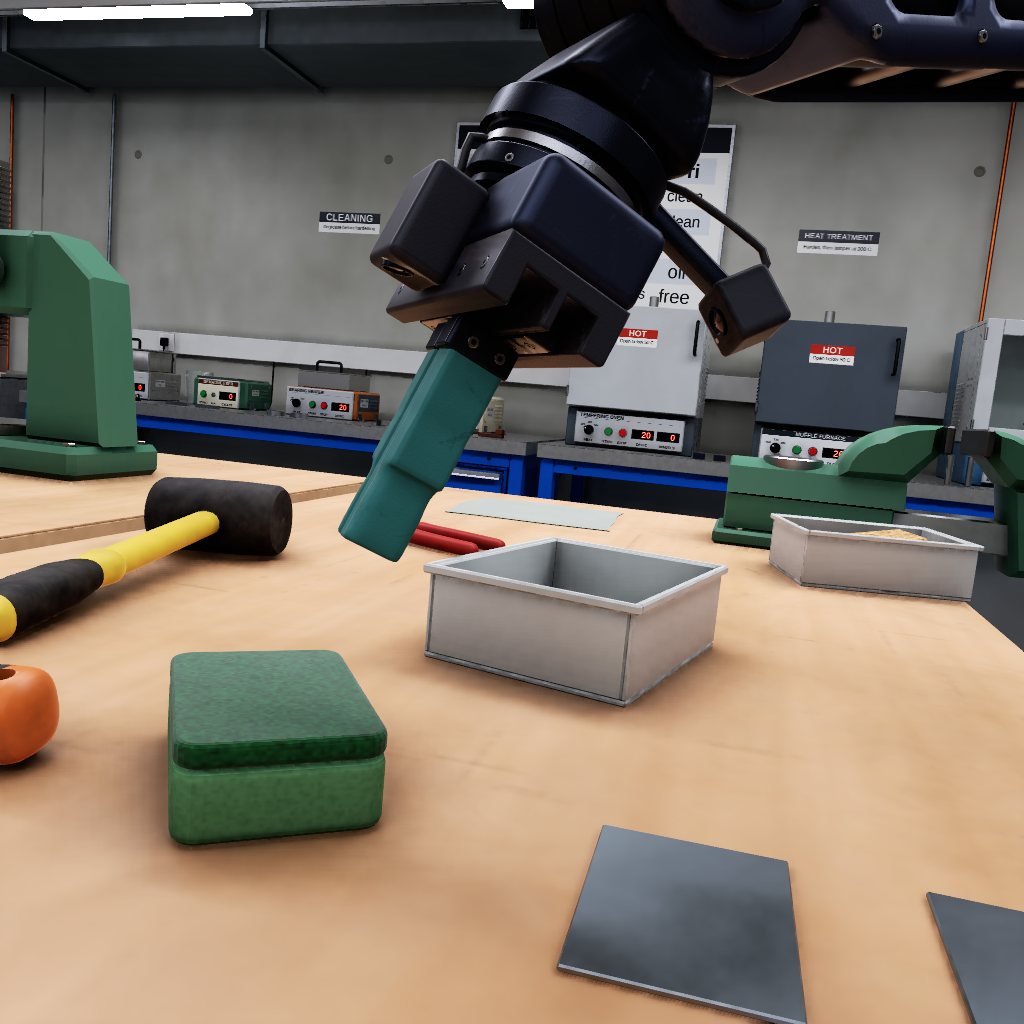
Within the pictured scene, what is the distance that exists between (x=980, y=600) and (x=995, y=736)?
344.8cm

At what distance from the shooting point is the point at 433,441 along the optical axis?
0.300 meters

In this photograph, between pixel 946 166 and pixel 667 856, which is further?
pixel 946 166

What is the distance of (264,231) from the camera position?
4.128 metres

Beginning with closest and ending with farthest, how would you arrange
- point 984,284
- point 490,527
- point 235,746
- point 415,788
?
point 235,746 → point 415,788 → point 490,527 → point 984,284

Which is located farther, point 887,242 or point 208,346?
point 208,346

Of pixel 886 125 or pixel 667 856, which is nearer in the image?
pixel 667 856

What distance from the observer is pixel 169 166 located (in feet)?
13.863

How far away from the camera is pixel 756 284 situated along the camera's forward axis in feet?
1.063

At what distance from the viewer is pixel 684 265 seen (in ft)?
1.079

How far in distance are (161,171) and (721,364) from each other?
279.8cm

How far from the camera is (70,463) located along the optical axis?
1.028 m

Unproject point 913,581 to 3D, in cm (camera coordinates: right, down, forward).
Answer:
(35.5, 6.1, 78.3)

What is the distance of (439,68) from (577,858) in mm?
3854

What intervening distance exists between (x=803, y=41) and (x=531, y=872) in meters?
0.310

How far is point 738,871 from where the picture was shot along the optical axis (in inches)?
10.80

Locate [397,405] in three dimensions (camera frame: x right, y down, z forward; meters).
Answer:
(-0.521, -0.485, 4.037)

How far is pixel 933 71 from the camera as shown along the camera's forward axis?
1.412 ft

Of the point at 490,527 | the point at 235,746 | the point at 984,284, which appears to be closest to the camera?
the point at 235,746

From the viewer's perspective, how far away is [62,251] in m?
1.053

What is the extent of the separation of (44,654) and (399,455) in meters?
0.241

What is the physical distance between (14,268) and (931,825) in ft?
3.716

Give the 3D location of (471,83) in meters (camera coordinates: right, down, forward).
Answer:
(-0.171, -1.810, 3.747)
